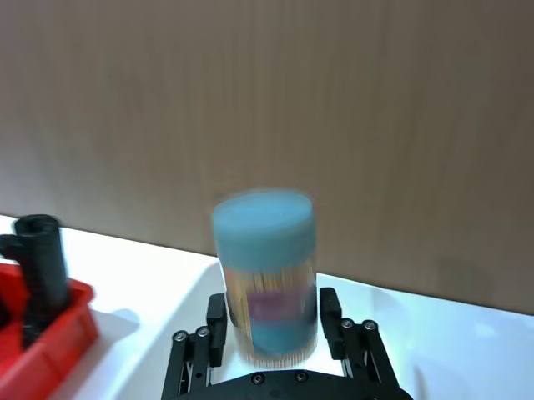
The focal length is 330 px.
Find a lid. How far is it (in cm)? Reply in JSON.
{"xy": [264, 229], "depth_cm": 12.5}
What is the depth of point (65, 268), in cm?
32.7
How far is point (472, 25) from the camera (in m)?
0.289
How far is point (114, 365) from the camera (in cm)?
36.6
